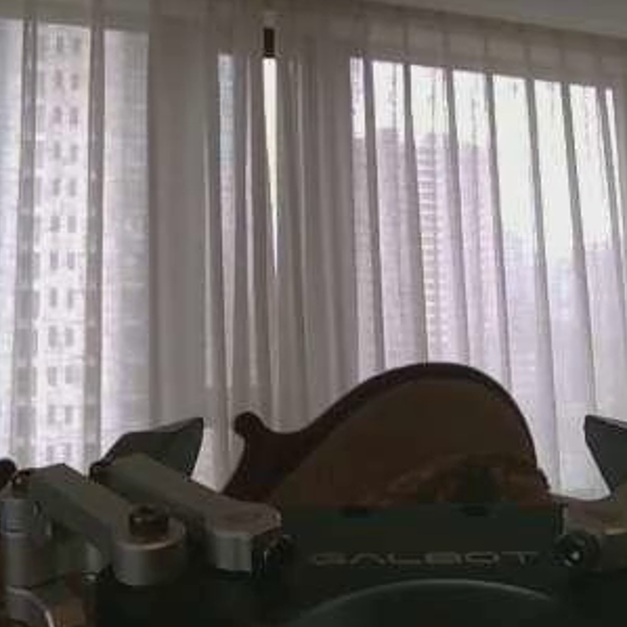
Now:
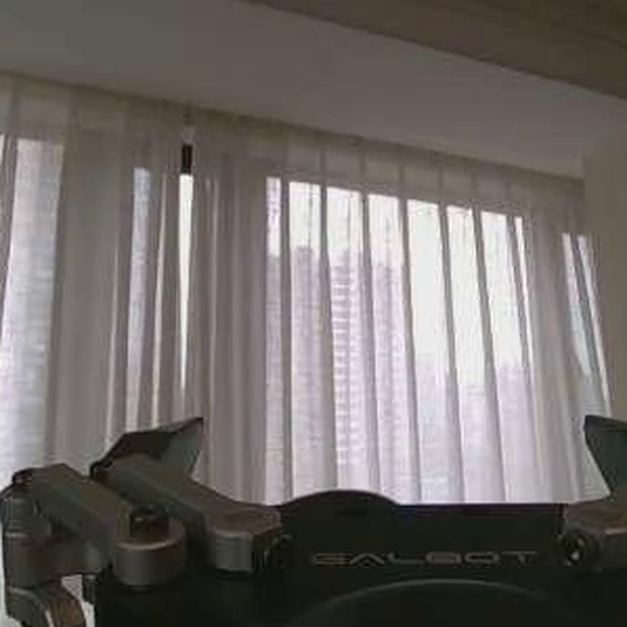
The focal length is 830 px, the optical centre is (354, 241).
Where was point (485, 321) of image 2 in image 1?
[574, 198]
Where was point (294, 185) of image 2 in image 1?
[377, 64]
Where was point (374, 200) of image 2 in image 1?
[458, 76]
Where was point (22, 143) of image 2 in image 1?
[107, 34]
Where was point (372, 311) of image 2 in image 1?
[458, 190]
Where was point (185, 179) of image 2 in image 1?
[268, 63]
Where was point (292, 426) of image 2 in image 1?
[382, 305]
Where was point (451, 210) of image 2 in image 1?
[539, 84]
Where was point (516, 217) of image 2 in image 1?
[607, 88]
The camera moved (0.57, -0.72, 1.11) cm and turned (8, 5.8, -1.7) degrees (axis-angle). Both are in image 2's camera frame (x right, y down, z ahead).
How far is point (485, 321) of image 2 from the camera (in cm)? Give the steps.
In image 1: (574, 198)
Lens distortion: small
Without the rotation = (574, 198) rotated by (-8, -5.8, 1.7) degrees = (486, 319)
Shift in y = 319 − 321 = -2 px, too small to triangulate
Estimated depth ≈ 323.2 cm
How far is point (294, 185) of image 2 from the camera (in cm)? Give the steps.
In image 1: (377, 64)
Lens distortion: small
Without the rotation = (377, 64) rotated by (-8, -5.8, 1.7) degrees = (297, 182)
Shift in x = 297 − 294 = 3 px, too small to triangulate
Estimated depth ≈ 300.9 cm
